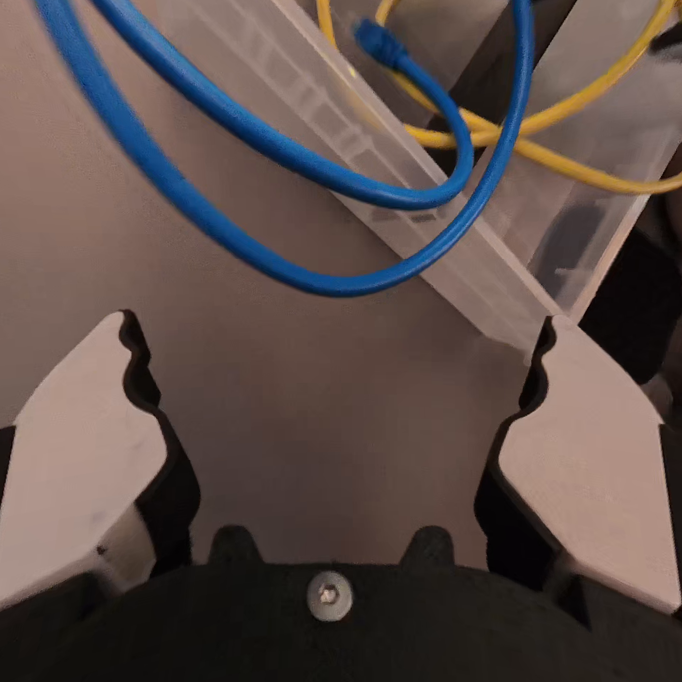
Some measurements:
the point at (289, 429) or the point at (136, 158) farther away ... The point at (289, 429)
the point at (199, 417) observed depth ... 22 cm
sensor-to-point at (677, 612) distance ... 5 cm
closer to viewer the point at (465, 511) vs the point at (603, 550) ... The point at (603, 550)
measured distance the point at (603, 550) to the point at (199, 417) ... 19 cm
